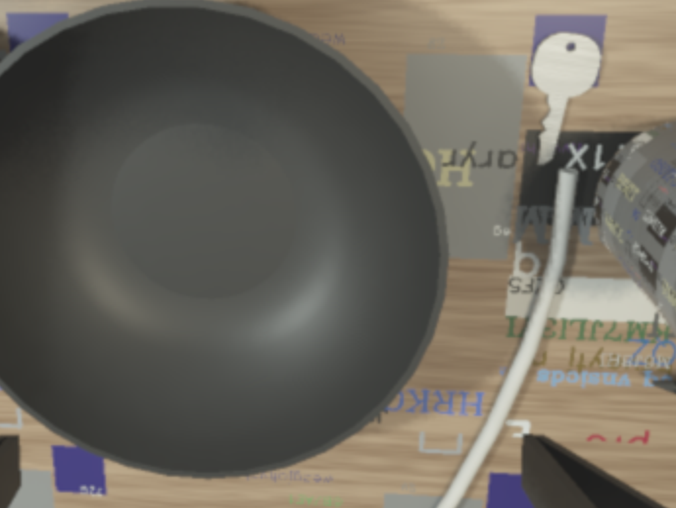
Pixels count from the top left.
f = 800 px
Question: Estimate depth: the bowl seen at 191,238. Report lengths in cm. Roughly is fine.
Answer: ~34 cm.

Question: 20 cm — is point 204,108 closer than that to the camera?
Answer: No.

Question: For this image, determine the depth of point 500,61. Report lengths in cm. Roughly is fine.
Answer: ~31 cm.

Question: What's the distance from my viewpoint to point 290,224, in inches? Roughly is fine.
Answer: ~13 in.

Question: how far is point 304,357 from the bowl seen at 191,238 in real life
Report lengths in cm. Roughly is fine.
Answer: ~7 cm.

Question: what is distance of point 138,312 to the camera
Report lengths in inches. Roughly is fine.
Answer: ~14 in.

